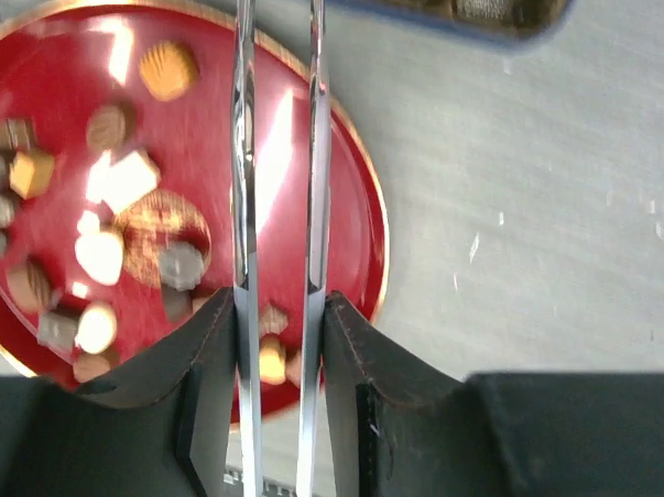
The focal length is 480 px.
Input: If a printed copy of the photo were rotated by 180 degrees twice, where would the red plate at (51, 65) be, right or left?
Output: left
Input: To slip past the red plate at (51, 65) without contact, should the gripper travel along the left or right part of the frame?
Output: right
